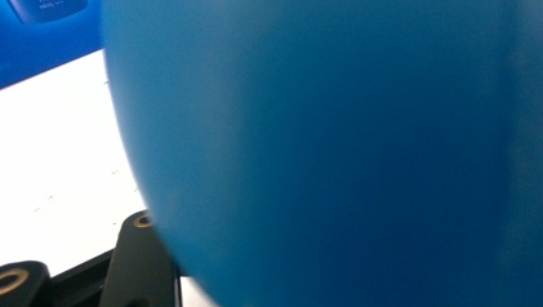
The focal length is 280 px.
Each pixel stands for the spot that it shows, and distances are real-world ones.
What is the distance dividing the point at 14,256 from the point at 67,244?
29mm

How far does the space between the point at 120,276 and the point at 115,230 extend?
13.5 cm

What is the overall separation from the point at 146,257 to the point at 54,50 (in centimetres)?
34.6

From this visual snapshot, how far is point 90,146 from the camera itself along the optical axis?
231 mm

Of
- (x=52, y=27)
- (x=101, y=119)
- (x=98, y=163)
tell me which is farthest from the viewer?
(x=52, y=27)

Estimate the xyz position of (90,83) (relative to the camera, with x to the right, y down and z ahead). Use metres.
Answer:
(-0.192, -0.075, 0.295)

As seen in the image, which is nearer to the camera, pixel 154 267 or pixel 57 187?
pixel 154 267

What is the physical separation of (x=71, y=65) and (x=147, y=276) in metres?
0.354

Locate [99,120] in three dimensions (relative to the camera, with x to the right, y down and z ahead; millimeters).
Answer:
(-156, -30, 253)

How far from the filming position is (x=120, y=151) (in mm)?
226

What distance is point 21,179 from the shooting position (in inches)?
8.20

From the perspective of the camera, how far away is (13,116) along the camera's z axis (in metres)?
0.259

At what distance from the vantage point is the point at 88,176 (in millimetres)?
209

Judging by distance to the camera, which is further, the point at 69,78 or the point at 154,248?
the point at 69,78

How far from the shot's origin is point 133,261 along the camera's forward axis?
2.70 inches

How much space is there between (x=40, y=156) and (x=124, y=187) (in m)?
0.087

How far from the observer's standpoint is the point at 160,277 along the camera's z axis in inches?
2.46

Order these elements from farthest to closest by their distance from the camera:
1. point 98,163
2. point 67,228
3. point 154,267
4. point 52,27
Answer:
point 52,27 > point 98,163 > point 67,228 > point 154,267

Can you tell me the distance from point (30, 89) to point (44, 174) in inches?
5.46

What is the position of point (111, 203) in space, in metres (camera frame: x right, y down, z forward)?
(-0.111, 0.034, 0.192)

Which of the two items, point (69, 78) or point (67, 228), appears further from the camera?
point (69, 78)

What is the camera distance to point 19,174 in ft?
0.694

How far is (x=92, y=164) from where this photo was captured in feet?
0.713
